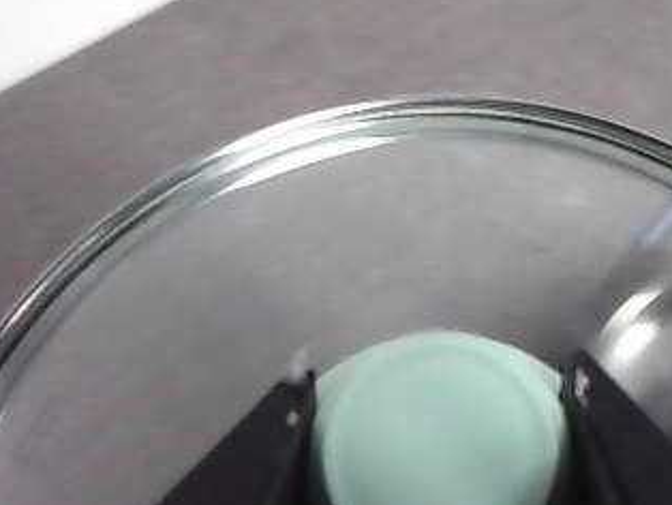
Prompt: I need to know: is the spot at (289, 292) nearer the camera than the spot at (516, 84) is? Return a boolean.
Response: true

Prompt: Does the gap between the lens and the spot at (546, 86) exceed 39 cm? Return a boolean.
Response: true

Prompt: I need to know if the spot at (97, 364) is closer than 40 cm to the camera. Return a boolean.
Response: true

